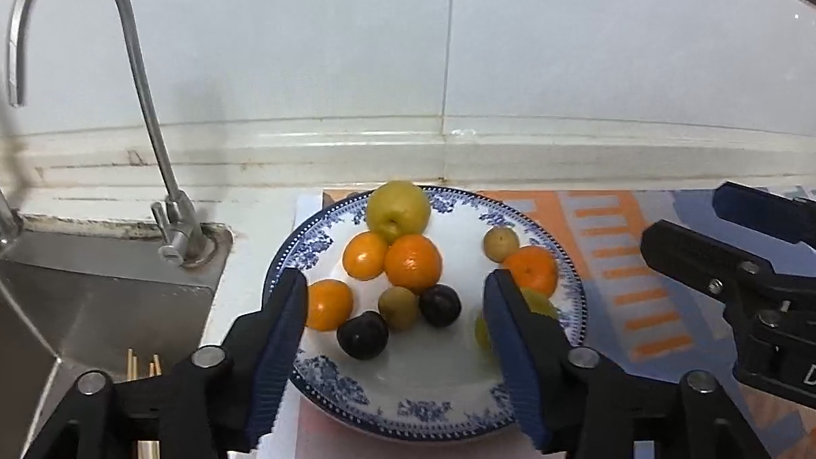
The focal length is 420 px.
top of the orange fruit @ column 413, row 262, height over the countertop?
3.8 cm.

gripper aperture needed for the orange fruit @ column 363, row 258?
2.9 cm.

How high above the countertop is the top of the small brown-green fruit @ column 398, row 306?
2.4 cm.

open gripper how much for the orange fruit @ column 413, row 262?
3.7 cm.

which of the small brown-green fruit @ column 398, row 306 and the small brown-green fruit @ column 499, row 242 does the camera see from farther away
The small brown-green fruit @ column 499, row 242.

